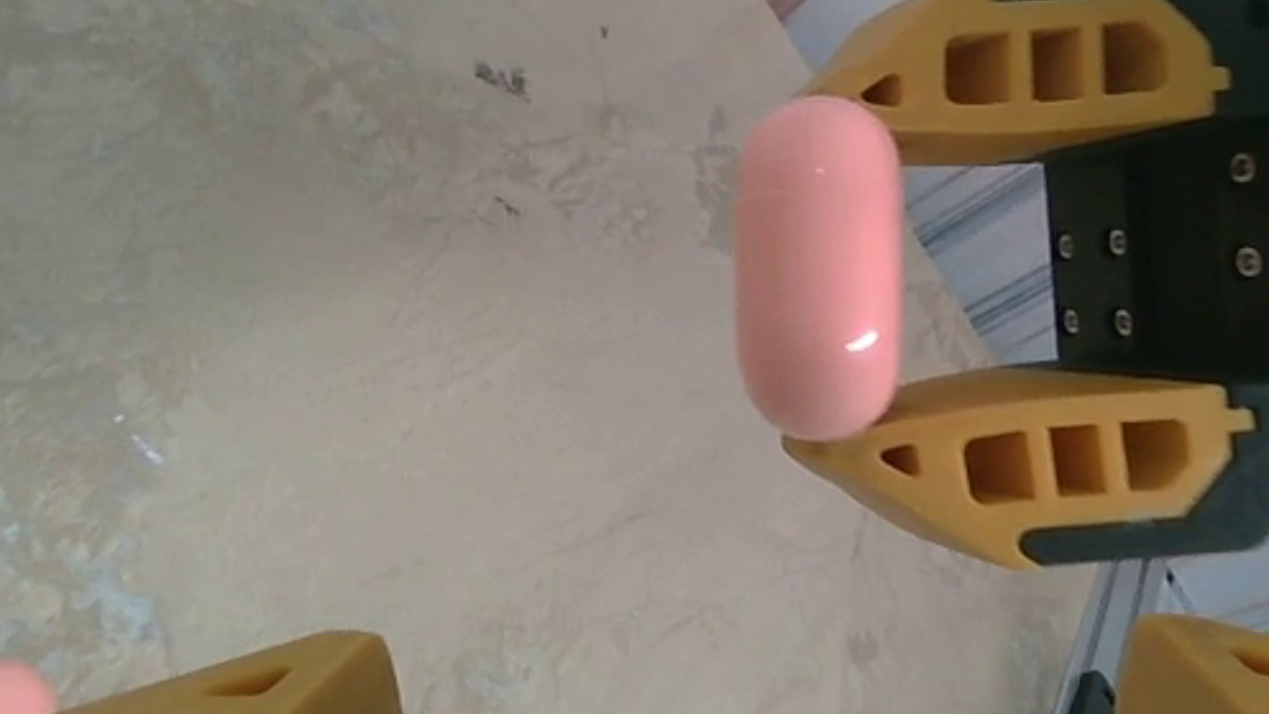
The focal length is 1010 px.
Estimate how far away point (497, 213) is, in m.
0.420
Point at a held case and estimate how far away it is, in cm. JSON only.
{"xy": [819, 272], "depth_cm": 12.0}
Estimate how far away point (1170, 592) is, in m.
0.779
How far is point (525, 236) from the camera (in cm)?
42.7
